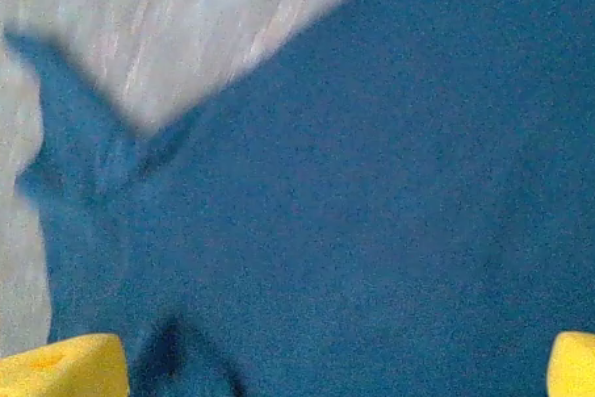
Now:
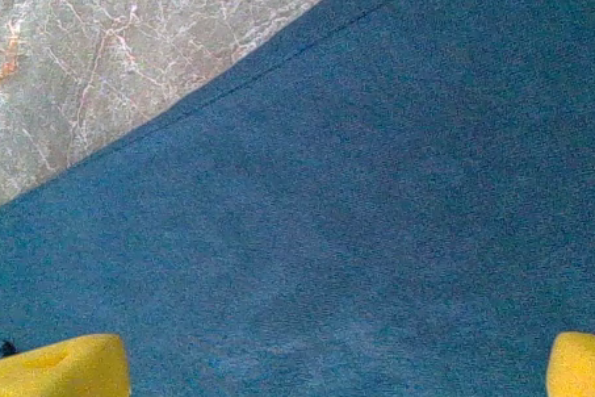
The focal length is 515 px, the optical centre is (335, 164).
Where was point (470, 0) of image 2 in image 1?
out of view
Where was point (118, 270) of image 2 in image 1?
[407, 243]
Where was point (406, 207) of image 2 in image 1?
out of view
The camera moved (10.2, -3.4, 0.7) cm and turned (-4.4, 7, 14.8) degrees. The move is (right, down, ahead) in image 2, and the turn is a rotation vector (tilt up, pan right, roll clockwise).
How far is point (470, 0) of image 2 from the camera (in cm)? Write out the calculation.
In image 1: out of view, so can't triangulate
Depth: about 12.1 cm
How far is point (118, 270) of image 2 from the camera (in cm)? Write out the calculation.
In image 1: (407, 243)
Lens distortion: small
With the camera's turn undone = (407, 243) rotated by (4.4, -7, -14.8) degrees = (356, 190)
Parallax in x = 356 - 118 = 238 px
Pixels from centre = 356 - 335 = 21 px
Depth = (focal length * move right - pixels from centre * move ahead) / parallax = (515 * 10.2 - 21 * 0.7) / 238 = (5253 - 14.7) / 238 = 5238.3 / 238 = 22.0 cm
